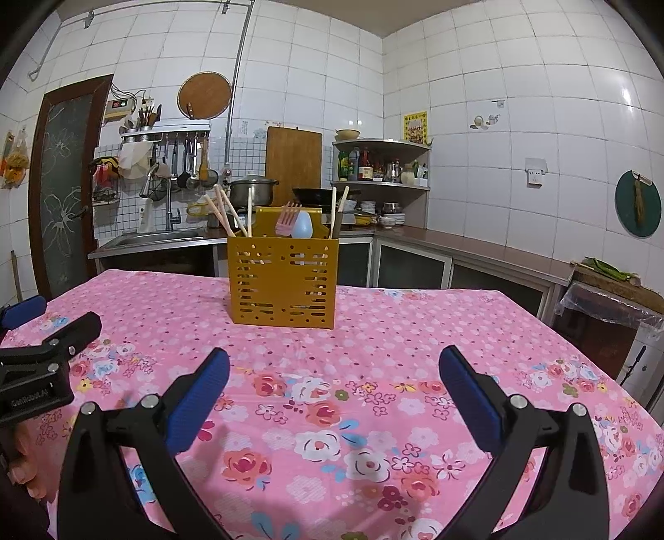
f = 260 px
1. The point at <399, 153> or the point at <236, 69>: which one is farther away from the camera?
a) the point at <399, 153>
b) the point at <236, 69>
a)
2. The point at <448, 321> or the point at <371, 126>: which one is farther away from the camera?
a) the point at <371, 126>
b) the point at <448, 321>
a)
3. The point at <410, 136> or the point at <257, 399>: which one is farther away from the camera?
a) the point at <410, 136>
b) the point at <257, 399>
a)
4. does the point at <280, 57> sit further than 0.6 meters away from the lens
a) No
b) Yes
b)
